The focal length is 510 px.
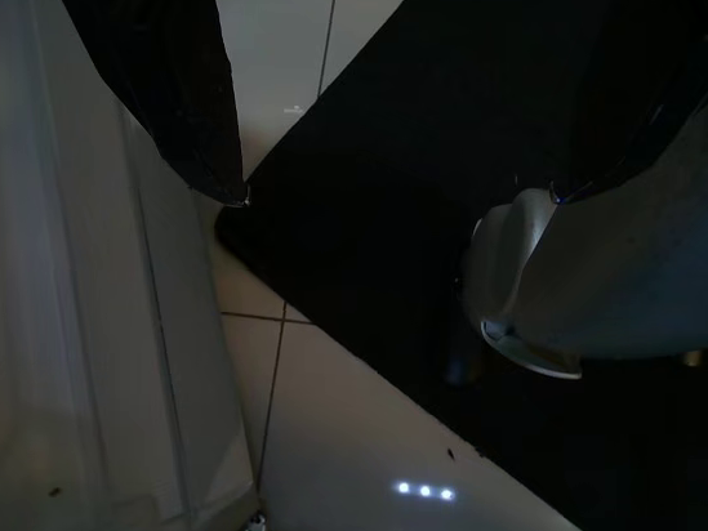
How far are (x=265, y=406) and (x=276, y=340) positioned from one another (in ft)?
0.260

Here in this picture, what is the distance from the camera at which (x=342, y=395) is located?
614mm

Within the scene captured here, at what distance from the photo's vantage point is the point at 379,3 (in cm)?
71.4

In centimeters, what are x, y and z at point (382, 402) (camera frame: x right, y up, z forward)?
(3.4, -16.3, 61.0)

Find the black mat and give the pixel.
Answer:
(486, 108)

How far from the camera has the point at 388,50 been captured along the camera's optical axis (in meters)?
0.696

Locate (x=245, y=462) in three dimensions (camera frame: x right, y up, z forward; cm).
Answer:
(-11.5, -20.9, 54.8)

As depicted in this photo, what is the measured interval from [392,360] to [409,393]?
44 millimetres

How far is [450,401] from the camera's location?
605 millimetres

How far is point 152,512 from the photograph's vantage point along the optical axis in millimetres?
298

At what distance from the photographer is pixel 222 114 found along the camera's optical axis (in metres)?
0.092

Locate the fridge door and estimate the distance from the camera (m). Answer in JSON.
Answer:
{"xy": [62, 328], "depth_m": 0.303}

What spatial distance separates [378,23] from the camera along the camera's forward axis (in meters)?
0.706

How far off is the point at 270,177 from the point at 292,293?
0.157 m

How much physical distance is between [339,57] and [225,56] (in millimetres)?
659

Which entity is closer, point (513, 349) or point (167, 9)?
point (167, 9)

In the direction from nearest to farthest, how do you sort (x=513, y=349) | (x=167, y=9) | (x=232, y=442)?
(x=167, y=9)
(x=513, y=349)
(x=232, y=442)

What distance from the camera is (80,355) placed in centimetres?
30.4
